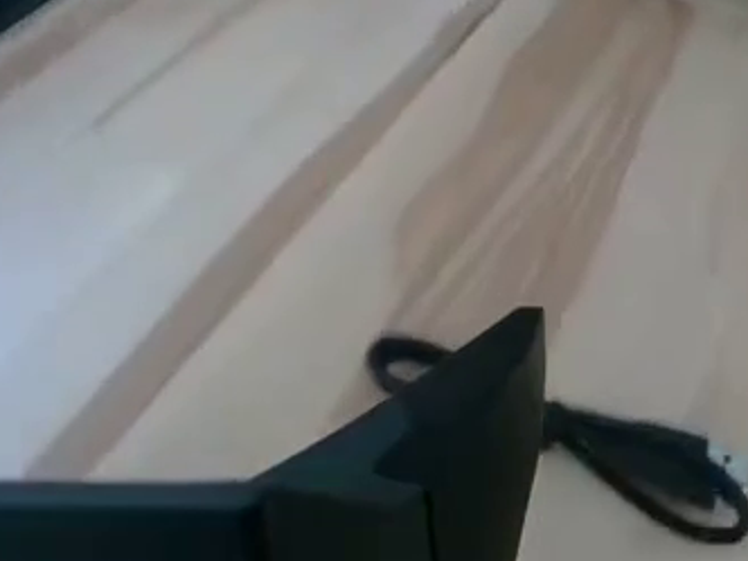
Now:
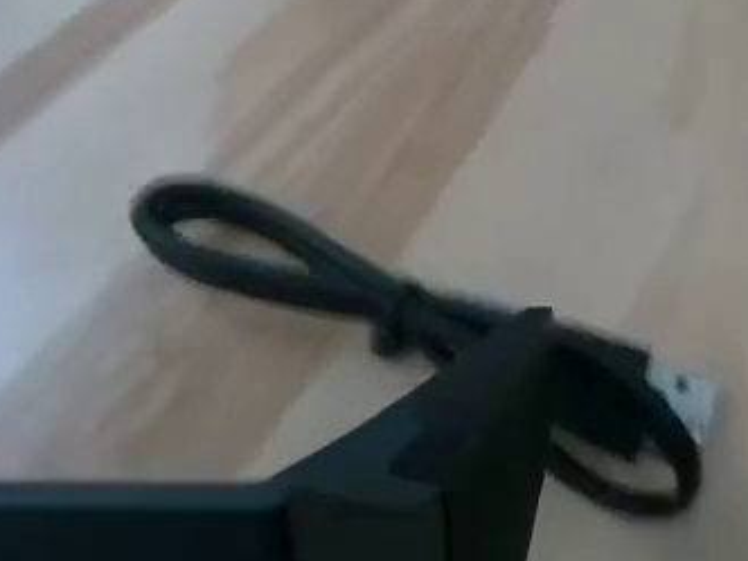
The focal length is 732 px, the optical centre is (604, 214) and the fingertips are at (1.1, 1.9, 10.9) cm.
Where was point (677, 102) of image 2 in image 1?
[711, 257]
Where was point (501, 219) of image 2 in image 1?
[603, 348]
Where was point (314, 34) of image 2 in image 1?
[457, 204]
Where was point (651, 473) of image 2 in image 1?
[723, 517]
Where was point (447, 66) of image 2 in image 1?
[552, 230]
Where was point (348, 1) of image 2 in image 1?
[476, 175]
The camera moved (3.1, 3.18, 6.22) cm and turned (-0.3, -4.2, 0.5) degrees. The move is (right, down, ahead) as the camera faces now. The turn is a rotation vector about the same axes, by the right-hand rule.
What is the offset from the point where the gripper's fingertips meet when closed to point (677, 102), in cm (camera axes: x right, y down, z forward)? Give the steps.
Same point in image 1: (711, 257)
Lens distortion: small
Without the rotation = (711, 257) rotated by (0.3, 4.2, -0.5) degrees = (767, 253)
Shift in y = 253 - 102 = 151 px
Pixels from centre = 253 - 214 = 39 px
Depth = (focal length * move down - pixels from centre * move ahead) / shift = (732 * 3.18 - 39 * 6.22) / 151 = (2327.76 - 242.58) / 151 = 2085.18 / 151 = 13.8 cm
Right of the camera = (x - centre x) * depth / focal length = (677 - 604) * 13.8 / 732 = 1.4 cm
Down from the camera = (y - centre y) * depth / focal length = (102 - 214) * 13.8 / 732 = -2.1 cm
From the fingertips = (right, down, depth) - fingertips = (1.4, -2.1, 13.8) - (1.1, 1.9, 10.9) = (0.3, -4.0, 2.9) cm
Between the fingers? no
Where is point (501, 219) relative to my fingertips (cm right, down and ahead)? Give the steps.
Same point in image 1: (603, 348)
Lens distortion: small
Without the rotation = (603, 348) rotated by (0.3, 4.2, -0.5) degrees = (658, 344)
Shift in x = 658 - 501 = 157 px
Pixels from centre = 658 - 604 = 54 px
Depth = (focal length * move right - pixels from centre * move ahead) / shift = (732 * 3.1 - 54 * 6.22) / 157 = (2269.2 - 335.88) / 157 = 1933.32 / 157 = 12.3 cm
Right of the camera = (x - centre x) * depth / focal length = (501 - 604) * 12.3 / 732 = -1.7 cm
Down from the camera = (y - centre y) * depth / focal length = (219 - 214) * 12.3 / 732 = 0.1 cm
From the fingertips = (right, down, depth) - fingertips = (-1.7, 0.1, 12.3) - (1.1, 1.9, 10.9) = (-2.8, -1.8, 1.4) cm
Between the fingers? no
